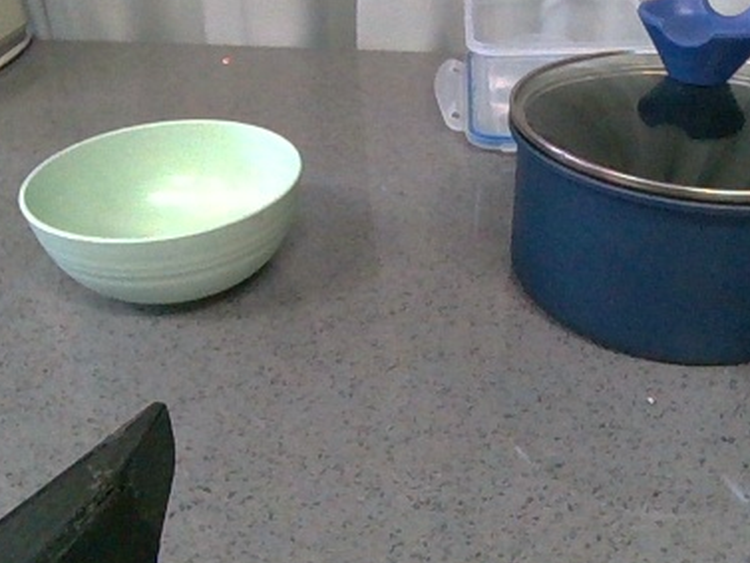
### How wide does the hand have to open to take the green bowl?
~12.0 centimeters.

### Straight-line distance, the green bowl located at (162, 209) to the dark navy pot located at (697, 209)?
~28.0 centimeters.

